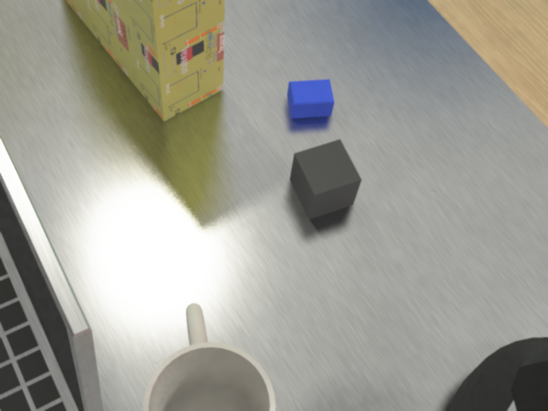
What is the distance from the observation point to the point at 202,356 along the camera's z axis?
435 millimetres

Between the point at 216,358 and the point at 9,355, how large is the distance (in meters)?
0.142

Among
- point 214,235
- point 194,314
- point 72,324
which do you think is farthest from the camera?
point 214,235

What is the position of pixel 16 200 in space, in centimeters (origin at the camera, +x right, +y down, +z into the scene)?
(-11.3, -0.2, 33.0)

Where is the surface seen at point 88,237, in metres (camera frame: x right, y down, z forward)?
(-0.133, 0.023, 0.540)

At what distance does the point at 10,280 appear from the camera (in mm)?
506

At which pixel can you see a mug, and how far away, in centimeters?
(208, 376), 47.1 centimeters

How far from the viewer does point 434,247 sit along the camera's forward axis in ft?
1.823

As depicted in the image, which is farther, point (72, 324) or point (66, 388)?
point (66, 388)

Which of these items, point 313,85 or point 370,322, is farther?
point 313,85

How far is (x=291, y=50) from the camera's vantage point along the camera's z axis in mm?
637

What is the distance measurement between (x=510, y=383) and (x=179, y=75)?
314mm

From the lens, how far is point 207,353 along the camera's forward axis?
1.415 feet

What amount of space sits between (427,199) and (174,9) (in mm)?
235

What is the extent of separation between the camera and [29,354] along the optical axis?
0.483m

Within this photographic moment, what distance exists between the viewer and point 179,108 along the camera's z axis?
0.591 metres

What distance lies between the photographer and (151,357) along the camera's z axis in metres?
0.500

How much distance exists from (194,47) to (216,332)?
20.4 cm

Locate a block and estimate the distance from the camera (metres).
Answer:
(325, 179), 0.534 metres
